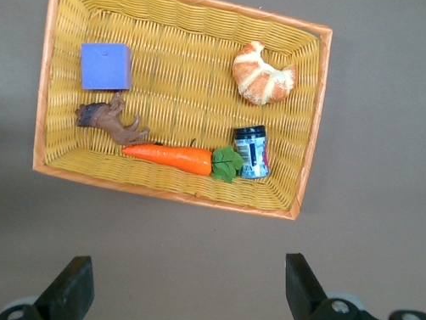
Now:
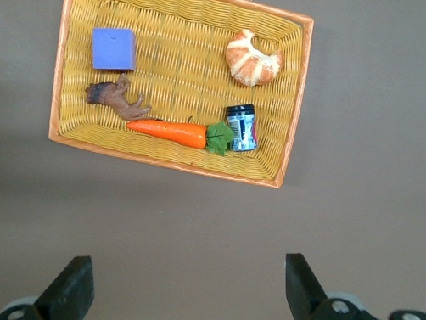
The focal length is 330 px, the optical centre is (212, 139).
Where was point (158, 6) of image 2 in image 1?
[155, 16]
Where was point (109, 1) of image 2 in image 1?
[100, 11]
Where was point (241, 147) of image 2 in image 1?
[251, 174]
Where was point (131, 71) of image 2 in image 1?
[126, 90]
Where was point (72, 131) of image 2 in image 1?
[60, 160]
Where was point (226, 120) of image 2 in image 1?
[233, 143]
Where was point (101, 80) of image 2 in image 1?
[92, 100]
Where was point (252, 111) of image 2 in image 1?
[263, 133]
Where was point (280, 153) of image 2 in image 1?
[295, 180]
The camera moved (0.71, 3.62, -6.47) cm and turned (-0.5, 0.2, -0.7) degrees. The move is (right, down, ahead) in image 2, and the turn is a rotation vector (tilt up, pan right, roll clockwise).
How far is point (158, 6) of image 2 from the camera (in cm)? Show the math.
In image 1: (155, 16)
Lens distortion: small
Corrected for the turn = (155, 16) rotated by (0.5, -0.2, 0.7) degrees = (155, 12)
Shift in y = 12 - 6 = 6 px, too small to triangulate
Depth by eye ~ 55.6 cm
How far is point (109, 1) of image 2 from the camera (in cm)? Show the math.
In image 1: (100, 11)
Lens distortion: small
Corrected for the turn = (100, 11) rotated by (0.5, -0.2, 0.7) degrees = (100, 6)
Shift in x = 100 - 109 = -9 px, too small to triangulate
Depth by eye ~ 55.9 cm
